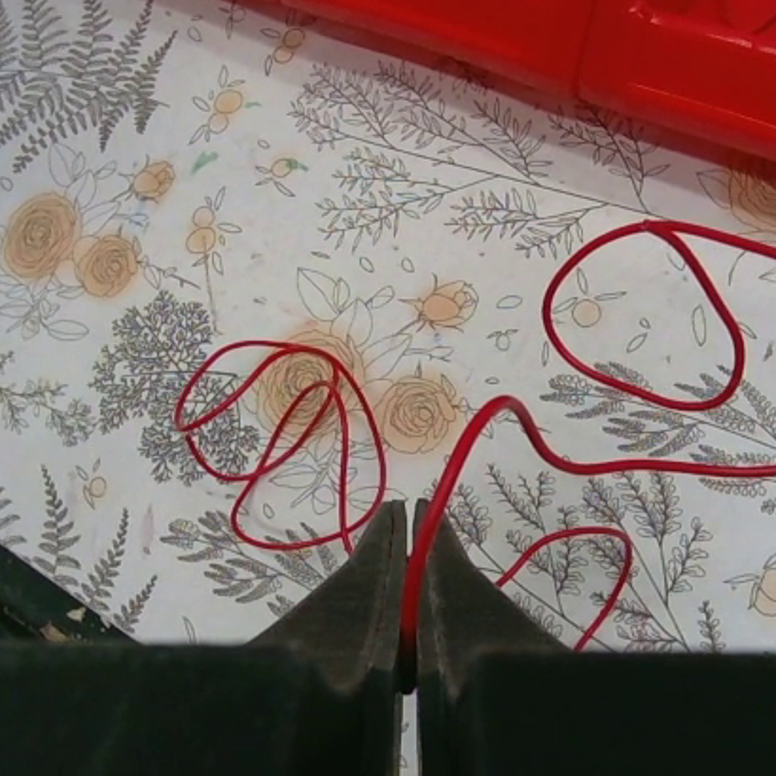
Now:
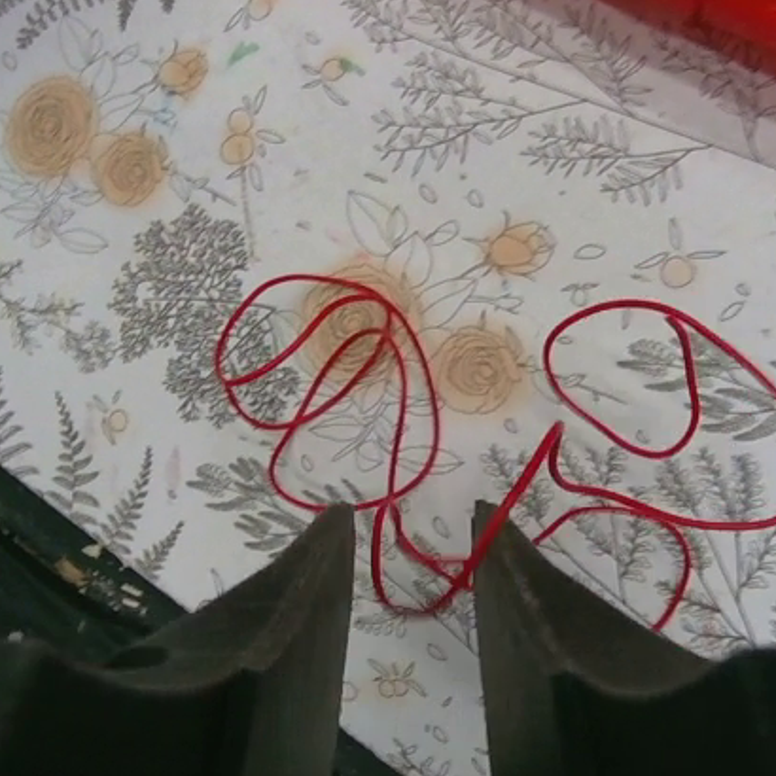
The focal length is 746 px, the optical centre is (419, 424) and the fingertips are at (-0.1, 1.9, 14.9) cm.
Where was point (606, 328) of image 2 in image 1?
[528, 367]
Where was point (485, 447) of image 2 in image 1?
[427, 482]
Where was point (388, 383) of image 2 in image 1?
[338, 432]
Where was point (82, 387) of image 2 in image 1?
[65, 458]
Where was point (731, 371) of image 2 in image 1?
[641, 395]
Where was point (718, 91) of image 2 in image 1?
[608, 159]
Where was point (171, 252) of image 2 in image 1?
[144, 333]
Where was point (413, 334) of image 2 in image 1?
[357, 386]
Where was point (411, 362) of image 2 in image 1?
[357, 411]
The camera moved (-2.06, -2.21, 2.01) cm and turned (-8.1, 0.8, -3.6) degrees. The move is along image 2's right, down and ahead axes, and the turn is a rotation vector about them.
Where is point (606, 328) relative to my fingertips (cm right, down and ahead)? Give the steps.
Same point in image 1: (528, 367)
Lens distortion: small
Corrected for the turn = (528, 367) rotated by (8.1, -0.8, 3.6) degrees = (526, 266)
Disparity in x = 526 − 606 = -80 px
Pixels from centre = 526 − 419 = 107 px
Depth = (focal length × move right − pixels from centre × move ahead) / disparity = (746 × (-2.06) − 107 × 2.01) / (-80) = (-1536.76 − 215.07) / (-80) = -1751.83 / (-80) = 21.9 cm
Right of the camera = (x − centre x) × depth / focal length = (606 − 419) × 21.9 / 746 = 5.5 cm
Down from the camera = (y − centre y) × depth / focal length = (328 − 424) × 21.9 / 746 = -2.8 cm
Offset = (right, down, depth) − fingertips = (5.5, -2.8, 21.9) − (-0.1, 1.9, 14.9) = (5.6, -4.7, 7.0) cm
Would closing now pinch that exact spot? no
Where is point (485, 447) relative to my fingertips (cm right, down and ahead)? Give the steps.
Same point in image 1: (427, 482)
Lens distortion: small
Corrected for the turn = (427, 482) rotated by (8.1, -0.8, 3.6) degrees = (416, 376)
Disparity in y = 376 − 447 = -71 px
Pixels from centre = 376 − 424 = -48 px
Depth = (focal length × move down − pixels from centre × move ahead) / disparity = (746 × (-2.21) − (-48) × 2.01) / (-71) = (-1648.66 − (-96.48)) / (-71) = -1552.18 / (-71) = 21.9 cm
Right of the camera = (x − centre x) × depth / focal length = (485 − 419) × 21.9 / 746 = 1.9 cm
Down from the camera = (y − centre y) × depth / focal length = (447 − 424) × 21.9 / 746 = 0.7 cm
Offset = (right, down, depth) − fingertips = (1.9, 0.7, 21.9) − (-0.1, 1.9, 14.9) = (2.0, -1.2, 7.0) cm
Would closing now pinch that exact spot? no
